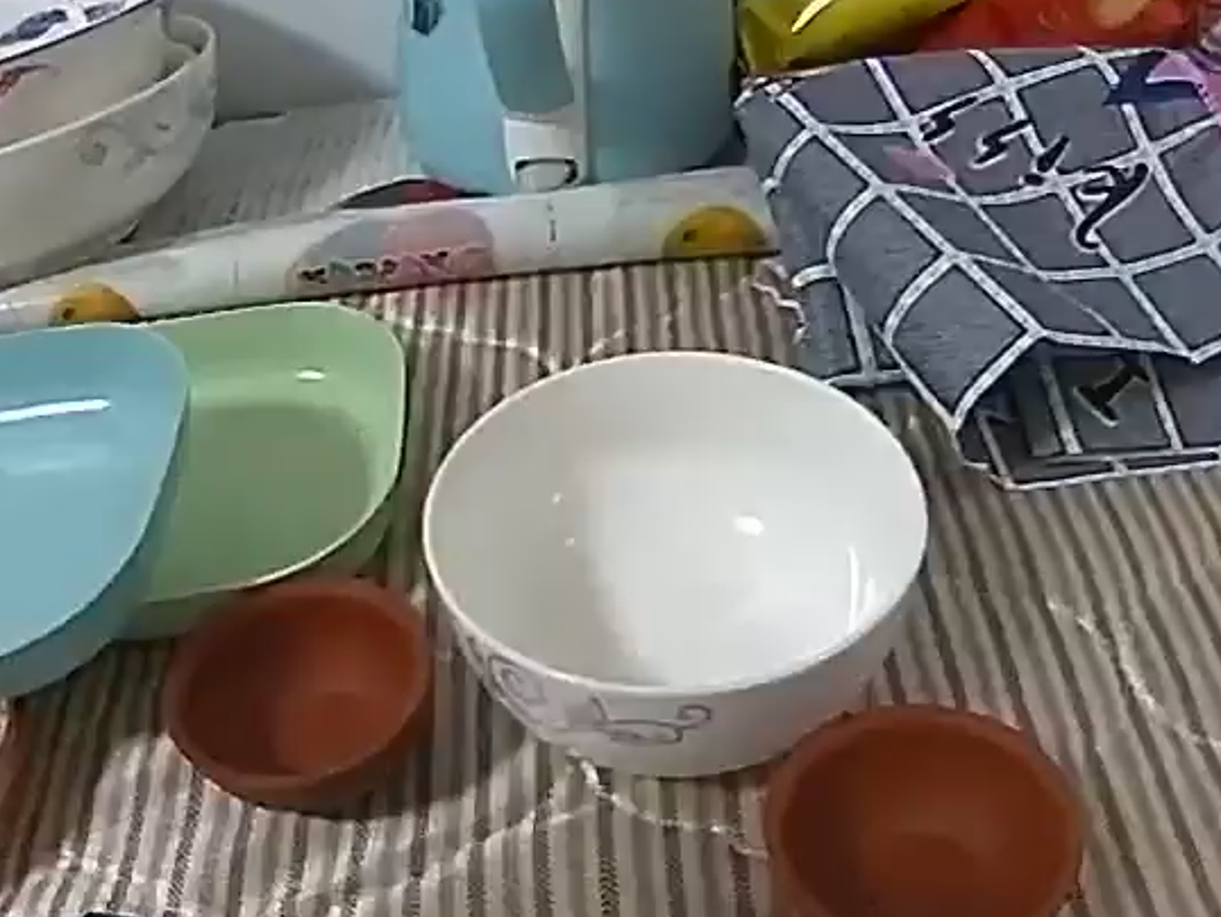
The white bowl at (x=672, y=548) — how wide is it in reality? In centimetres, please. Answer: I'd say 11.9 centimetres.
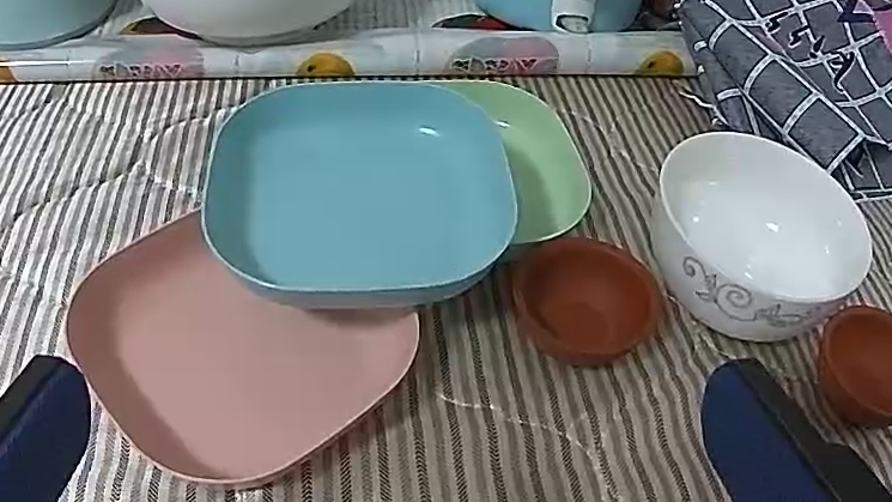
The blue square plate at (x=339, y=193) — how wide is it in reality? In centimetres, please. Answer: I'd say 14.5 centimetres.
